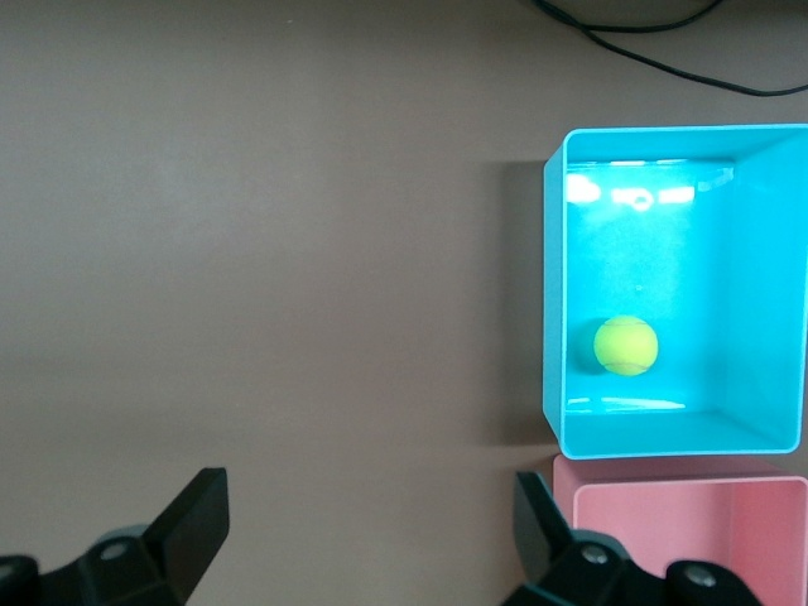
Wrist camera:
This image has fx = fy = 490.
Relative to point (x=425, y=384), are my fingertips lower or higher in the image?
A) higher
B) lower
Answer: B) lower
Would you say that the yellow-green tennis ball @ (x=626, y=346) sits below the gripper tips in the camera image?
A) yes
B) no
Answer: B) no
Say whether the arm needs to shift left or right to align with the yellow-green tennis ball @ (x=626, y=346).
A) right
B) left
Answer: A) right
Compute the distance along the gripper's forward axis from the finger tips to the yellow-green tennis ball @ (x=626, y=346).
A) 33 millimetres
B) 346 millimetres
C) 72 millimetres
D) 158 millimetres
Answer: B) 346 millimetres
